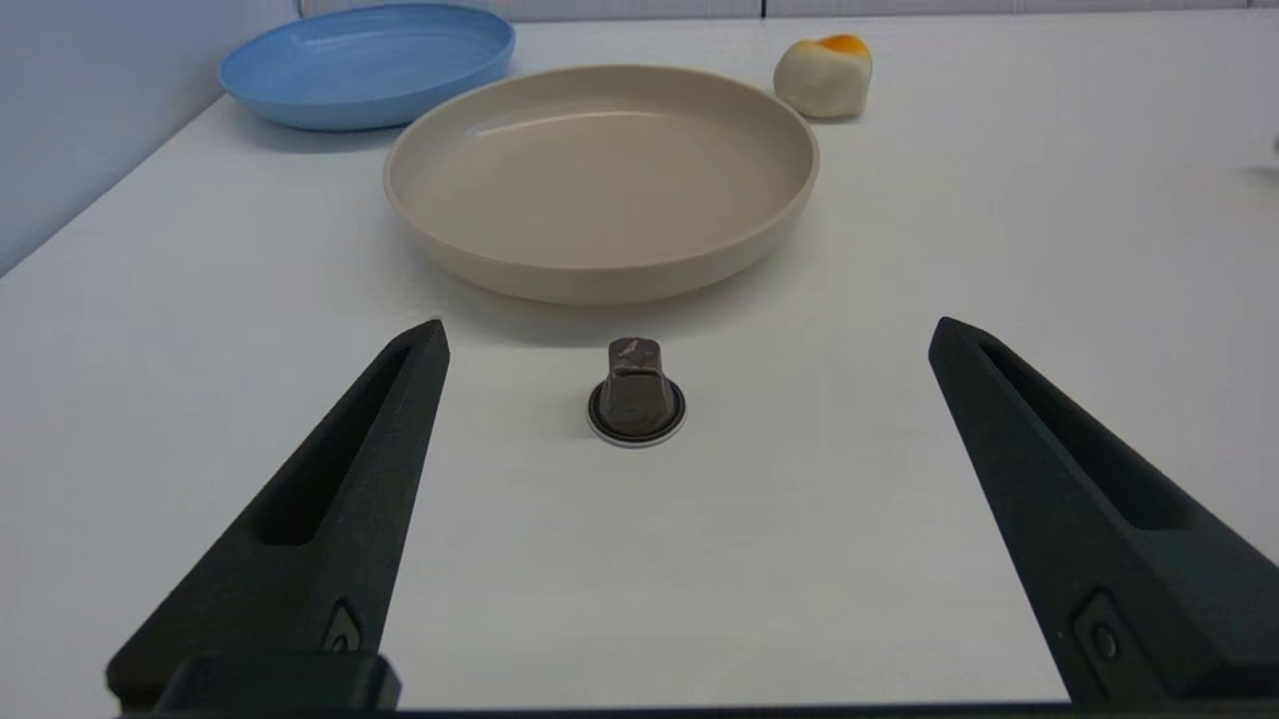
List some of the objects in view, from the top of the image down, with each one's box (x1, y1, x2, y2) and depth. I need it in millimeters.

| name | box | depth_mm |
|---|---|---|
| blue plate | [219, 5, 515, 131] | 485 |
| white and orange bun | [773, 34, 872, 118] | 383 |
| beige plate | [384, 66, 818, 305] | 342 |
| dark metal knob | [588, 338, 685, 447] | 221 |

